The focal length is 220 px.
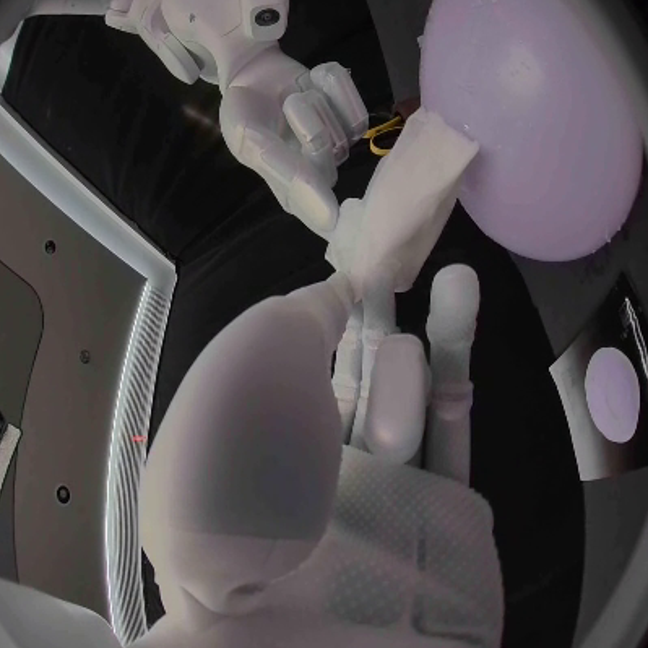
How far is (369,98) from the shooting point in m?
0.856

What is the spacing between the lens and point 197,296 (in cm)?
119.6

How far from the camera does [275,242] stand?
1.017 m

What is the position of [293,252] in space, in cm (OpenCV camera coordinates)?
(-13.3, -25.3, 95.3)

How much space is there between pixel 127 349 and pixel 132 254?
1.695 feet

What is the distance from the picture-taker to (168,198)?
106.8cm

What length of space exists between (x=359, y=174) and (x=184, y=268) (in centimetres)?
127.5

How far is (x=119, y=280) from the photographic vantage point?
0.997 metres

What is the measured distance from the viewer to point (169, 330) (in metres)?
1.243

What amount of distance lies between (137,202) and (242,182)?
727 mm

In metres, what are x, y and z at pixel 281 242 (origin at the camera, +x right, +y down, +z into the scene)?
(-0.193, -0.305, 0.999)

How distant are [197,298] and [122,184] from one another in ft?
2.600

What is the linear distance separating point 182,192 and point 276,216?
0.621 metres

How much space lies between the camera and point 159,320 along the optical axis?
121.2 cm

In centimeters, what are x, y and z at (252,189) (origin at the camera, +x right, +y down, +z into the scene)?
(-39.7, -62.7, 114.8)

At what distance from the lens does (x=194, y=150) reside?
35.97 inches

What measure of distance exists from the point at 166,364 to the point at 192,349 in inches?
11.22

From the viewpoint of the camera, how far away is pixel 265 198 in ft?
3.697
